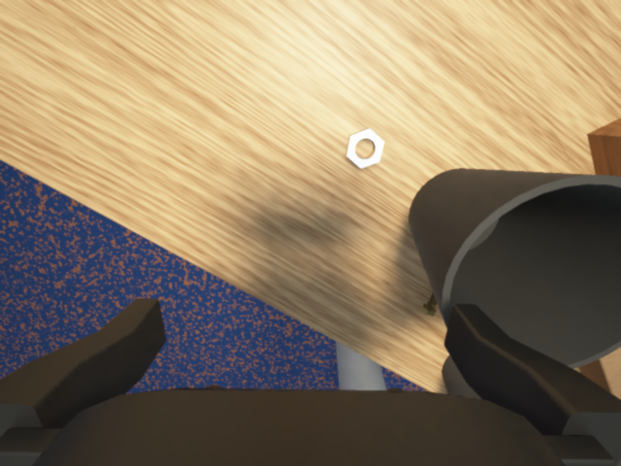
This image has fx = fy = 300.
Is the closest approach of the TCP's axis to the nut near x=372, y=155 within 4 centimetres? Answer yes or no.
No
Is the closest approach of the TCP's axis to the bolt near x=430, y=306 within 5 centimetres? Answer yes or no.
No
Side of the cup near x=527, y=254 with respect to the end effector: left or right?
right
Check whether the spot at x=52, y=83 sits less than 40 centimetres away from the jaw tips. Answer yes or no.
Yes
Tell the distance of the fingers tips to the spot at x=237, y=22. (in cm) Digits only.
15.8
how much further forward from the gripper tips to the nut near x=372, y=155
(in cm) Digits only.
8.9
